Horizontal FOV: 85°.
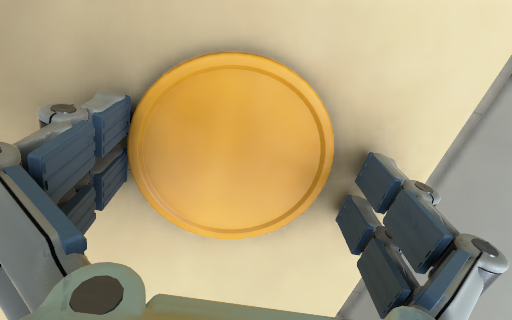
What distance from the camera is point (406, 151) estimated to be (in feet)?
0.520

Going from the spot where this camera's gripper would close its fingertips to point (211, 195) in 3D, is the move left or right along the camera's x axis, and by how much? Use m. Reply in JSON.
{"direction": "left", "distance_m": 0.019}

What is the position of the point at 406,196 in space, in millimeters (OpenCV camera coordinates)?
(61, 15, 113)

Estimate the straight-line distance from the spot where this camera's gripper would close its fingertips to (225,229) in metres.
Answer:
0.042

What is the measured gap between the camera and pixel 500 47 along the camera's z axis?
5.38 inches

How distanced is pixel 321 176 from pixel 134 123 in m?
0.097

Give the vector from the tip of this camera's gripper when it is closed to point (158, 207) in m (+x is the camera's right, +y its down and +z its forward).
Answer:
(-0.047, 0.023, 0.001)

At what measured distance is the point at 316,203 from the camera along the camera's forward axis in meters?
0.170

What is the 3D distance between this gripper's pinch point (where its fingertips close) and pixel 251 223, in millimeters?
37

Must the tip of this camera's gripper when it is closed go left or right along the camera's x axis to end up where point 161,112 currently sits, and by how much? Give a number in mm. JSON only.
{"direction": "left", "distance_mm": 39}

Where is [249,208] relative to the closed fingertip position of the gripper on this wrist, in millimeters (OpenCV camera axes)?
(1, 25, 9)

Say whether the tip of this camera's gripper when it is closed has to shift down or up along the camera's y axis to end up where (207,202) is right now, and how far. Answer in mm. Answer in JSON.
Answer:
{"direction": "down", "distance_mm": 21}

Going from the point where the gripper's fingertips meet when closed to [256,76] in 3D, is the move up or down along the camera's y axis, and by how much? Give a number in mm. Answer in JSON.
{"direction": "up", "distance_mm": 40}

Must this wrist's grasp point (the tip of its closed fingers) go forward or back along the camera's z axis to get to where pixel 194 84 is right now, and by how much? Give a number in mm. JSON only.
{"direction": "back", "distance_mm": 24}

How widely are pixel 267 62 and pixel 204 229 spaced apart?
0.097m

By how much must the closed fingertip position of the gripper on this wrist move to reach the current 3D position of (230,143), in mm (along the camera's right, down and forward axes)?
(-8, -11, -10)

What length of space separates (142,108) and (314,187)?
9.6 centimetres

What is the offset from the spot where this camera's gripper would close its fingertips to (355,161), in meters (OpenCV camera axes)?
(0.062, -0.002, 0.010)

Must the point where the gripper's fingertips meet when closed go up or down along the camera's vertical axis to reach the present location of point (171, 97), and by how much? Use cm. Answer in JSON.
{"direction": "up", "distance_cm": 3.1}

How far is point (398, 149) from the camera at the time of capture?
0.157 metres
